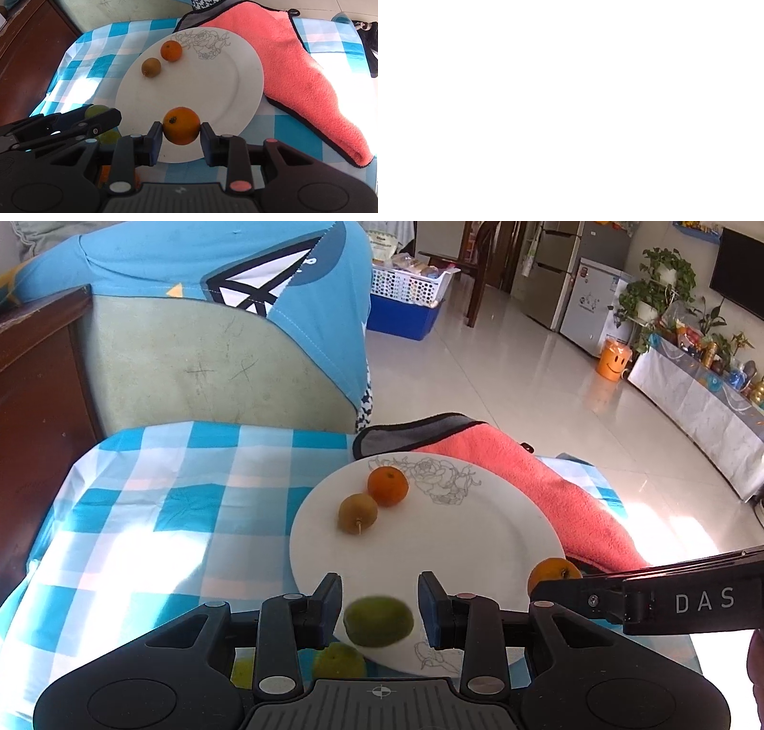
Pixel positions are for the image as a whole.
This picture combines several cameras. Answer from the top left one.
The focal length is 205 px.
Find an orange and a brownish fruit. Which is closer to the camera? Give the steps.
Orange: at (181, 126), depth ≈ 13.2 cm
Brownish fruit: at (151, 66), depth ≈ 28.7 cm
Compare the depths: 13.2 < 28.7
Closer: orange
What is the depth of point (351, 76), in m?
0.195
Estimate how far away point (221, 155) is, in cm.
9.4
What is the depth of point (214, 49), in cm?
28.4
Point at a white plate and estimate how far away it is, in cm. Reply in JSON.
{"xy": [210, 86], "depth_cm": 25.4}
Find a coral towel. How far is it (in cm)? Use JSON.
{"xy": [306, 58], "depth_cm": 19.4}
